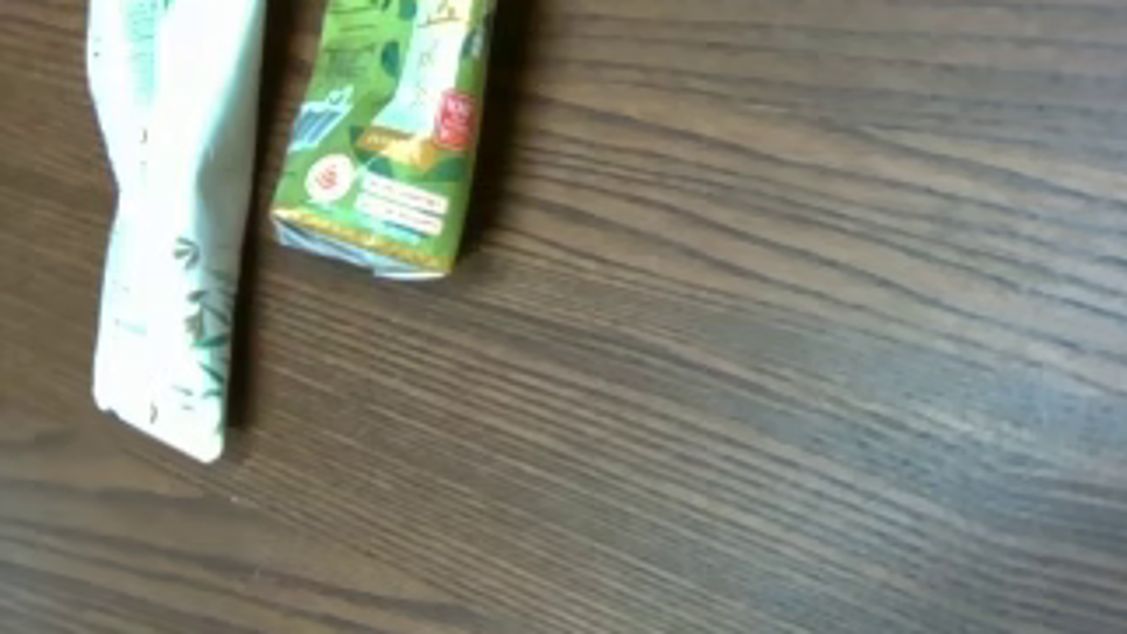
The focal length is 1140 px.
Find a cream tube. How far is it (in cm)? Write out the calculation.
Location: (176, 15)
Edge pixels: (99, 121), (253, 131)
Apparent size = sqrt((253 - 99)**2 + (131 - 121)**2) = 154 px
Real size ~ 5.2 cm
Distance = focal length * real size / apparent size = 1140 * 5.2 / 154 = 38.5 cm
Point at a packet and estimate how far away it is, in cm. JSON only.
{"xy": [369, 197], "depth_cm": 32.4}
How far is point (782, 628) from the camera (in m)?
0.30
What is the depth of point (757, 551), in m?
0.31
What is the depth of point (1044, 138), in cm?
28.4
